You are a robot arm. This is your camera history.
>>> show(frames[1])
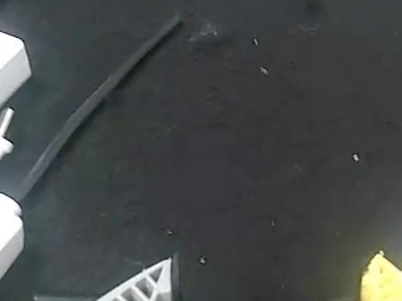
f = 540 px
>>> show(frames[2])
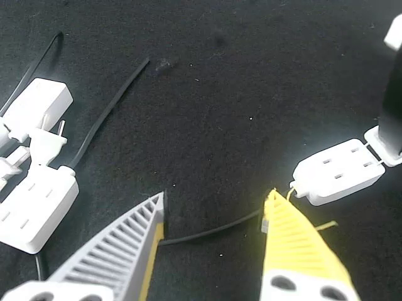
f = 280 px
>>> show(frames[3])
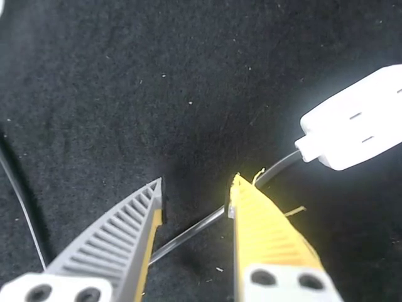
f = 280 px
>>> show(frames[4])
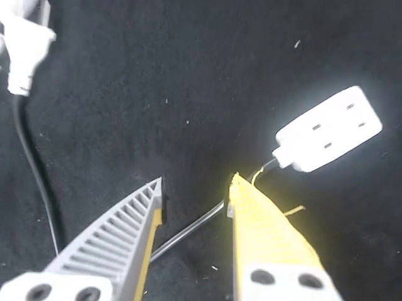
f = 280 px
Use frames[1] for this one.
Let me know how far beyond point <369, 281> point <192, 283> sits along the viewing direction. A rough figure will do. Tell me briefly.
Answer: Point <192, 283> is farther by 9 cm.
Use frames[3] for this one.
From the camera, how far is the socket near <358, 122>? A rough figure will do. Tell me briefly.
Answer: It's 12 cm away.
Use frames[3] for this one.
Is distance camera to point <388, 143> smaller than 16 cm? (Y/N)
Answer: Y.
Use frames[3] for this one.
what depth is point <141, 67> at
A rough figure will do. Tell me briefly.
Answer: Around 14 cm.
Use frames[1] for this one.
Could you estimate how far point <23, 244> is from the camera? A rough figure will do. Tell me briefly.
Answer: 19 cm, roughly.
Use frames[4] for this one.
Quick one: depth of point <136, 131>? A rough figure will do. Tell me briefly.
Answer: 17 cm, roughly.
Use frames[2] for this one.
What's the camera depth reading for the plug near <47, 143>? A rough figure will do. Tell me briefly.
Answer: It's roughly 20 cm from the lens.
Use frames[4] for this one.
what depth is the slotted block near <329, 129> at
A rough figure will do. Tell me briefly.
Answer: It's roughly 16 cm from the lens.
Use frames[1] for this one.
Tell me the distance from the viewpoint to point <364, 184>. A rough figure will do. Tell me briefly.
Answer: Around 22 cm.
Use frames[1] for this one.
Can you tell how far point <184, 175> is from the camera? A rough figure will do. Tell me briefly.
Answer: Point <184, 175> sits about 22 cm away.
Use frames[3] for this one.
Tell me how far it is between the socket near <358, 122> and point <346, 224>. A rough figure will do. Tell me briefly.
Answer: They're about 6 cm apart.
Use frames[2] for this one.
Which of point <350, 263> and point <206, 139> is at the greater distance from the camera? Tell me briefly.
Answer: That's point <206, 139>.
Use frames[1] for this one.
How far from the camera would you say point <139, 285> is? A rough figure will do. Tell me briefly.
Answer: Looks like 11 cm.
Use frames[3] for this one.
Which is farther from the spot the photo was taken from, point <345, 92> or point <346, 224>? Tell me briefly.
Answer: Point <346, 224> is further away.
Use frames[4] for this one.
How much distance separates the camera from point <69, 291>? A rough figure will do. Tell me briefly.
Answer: Point <69, 291> sits about 7 cm away.
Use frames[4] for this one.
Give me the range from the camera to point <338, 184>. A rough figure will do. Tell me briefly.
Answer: Roughly 17 cm from the viewpoint.
